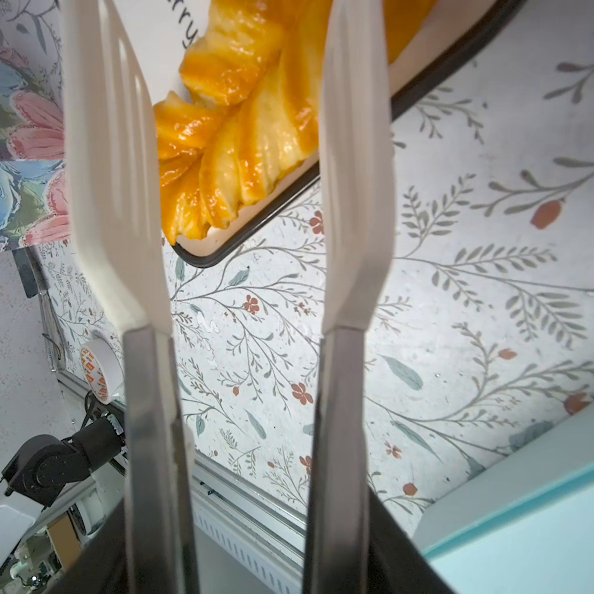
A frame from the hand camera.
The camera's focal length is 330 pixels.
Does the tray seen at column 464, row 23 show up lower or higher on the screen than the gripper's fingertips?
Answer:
In the photo, the tray seen at column 464, row 23 appears higher than the gripper's fingertips.
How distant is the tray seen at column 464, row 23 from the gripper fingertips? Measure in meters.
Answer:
Looks like 0.162 m.
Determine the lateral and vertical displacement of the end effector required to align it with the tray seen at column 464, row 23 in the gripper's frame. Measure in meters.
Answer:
It's 0.079 m to the right and 0.114 m up.
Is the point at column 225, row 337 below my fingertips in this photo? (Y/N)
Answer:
N.
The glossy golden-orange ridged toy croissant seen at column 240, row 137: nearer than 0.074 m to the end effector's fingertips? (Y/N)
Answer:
N
